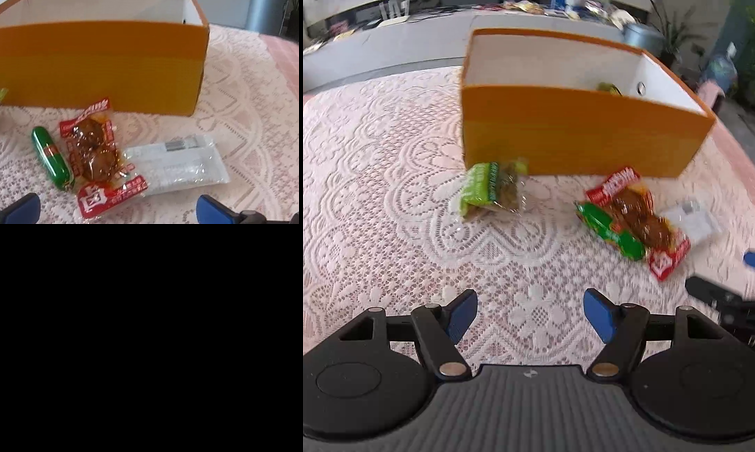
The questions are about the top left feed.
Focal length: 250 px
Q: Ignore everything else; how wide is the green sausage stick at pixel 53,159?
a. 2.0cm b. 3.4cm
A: a. 2.0cm
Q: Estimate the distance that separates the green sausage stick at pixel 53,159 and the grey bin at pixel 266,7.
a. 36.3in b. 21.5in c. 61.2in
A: c. 61.2in
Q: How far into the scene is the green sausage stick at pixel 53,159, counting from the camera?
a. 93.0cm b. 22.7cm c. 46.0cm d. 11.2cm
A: b. 22.7cm
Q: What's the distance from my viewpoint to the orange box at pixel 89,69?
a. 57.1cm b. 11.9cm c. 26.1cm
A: c. 26.1cm
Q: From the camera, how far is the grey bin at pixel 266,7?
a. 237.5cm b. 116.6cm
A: b. 116.6cm
